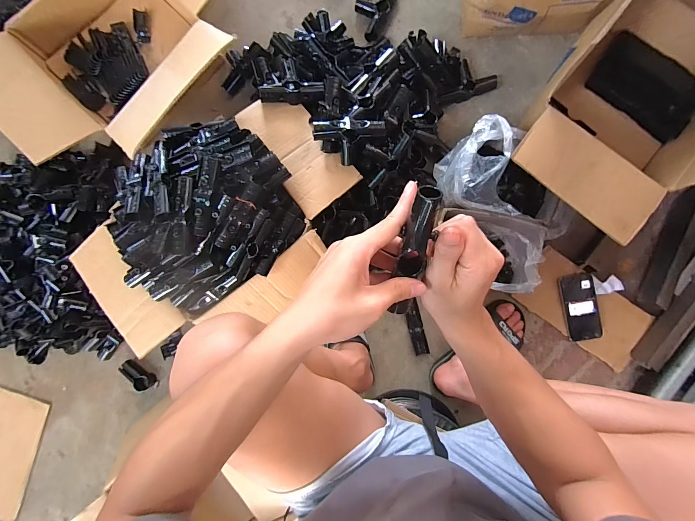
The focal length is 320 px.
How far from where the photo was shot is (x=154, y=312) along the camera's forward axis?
642 mm

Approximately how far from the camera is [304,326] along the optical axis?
25.3 cm

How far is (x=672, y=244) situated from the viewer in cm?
68.5

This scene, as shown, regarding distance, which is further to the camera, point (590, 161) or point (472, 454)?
point (590, 161)

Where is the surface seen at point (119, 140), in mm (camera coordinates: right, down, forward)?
(-448, -237, 628)

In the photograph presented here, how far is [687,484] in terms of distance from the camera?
1.161 ft

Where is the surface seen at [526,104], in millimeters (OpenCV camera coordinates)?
(416, -363, 743)

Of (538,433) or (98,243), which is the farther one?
(98,243)

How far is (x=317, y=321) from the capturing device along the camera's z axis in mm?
253

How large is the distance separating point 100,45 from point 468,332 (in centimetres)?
98.6

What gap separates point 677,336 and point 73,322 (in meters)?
1.318

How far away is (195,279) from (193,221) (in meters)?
0.109

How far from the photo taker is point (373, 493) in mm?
364

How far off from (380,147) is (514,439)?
508 mm

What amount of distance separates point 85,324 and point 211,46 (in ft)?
2.225

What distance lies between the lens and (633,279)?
28.03 inches

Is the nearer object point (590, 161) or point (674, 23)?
point (590, 161)

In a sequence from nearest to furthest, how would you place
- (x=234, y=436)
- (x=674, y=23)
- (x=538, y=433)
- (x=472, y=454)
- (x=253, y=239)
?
1. (x=234, y=436)
2. (x=538, y=433)
3. (x=472, y=454)
4. (x=253, y=239)
5. (x=674, y=23)

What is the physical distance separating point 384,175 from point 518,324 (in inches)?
16.99

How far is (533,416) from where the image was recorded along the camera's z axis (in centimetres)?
32.8

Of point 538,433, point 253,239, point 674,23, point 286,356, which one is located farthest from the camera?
point 674,23

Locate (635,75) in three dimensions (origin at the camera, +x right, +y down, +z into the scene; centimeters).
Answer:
(64.9, -41.8, 72.0)

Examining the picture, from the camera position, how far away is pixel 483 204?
635mm
